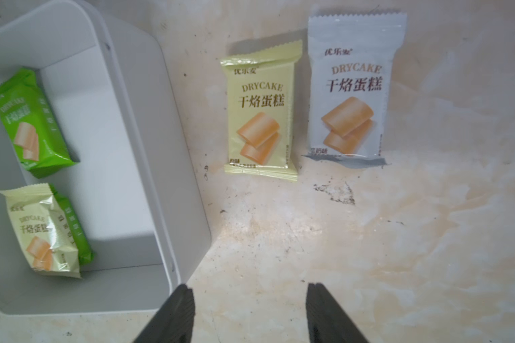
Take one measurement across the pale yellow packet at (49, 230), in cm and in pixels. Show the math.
Real span ≈ 4.7 cm
Opposite edges: (18, 242), (68, 223)
Span in pixels = √((68 - 18)² + (242 - 223)²) = 53 px
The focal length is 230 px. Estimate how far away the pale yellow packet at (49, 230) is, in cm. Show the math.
Distance = focal length × real span / span in pixels = 230 × 4.7 / 53 = 20.4 cm
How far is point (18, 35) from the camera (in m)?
0.136
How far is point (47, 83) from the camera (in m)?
0.196
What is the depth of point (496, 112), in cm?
13.4
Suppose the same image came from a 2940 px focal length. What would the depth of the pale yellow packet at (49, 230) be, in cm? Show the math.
Distance = focal length × real span / span in pixels = 2940 × 4.7 / 53 = 260.7 cm
